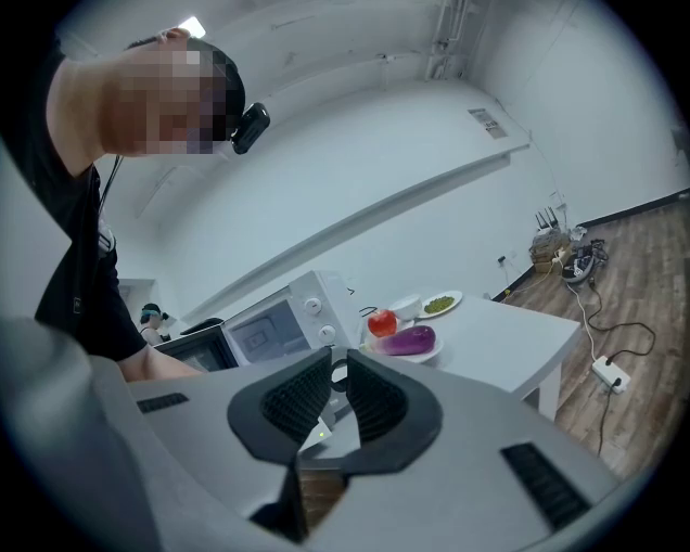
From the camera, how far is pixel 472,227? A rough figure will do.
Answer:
~145 cm
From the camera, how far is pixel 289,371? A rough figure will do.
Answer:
~7 cm
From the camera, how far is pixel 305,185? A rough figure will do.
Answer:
~147 cm
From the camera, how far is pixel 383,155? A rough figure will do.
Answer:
~140 cm
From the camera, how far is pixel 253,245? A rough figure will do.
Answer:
~152 cm
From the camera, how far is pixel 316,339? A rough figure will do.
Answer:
~40 cm
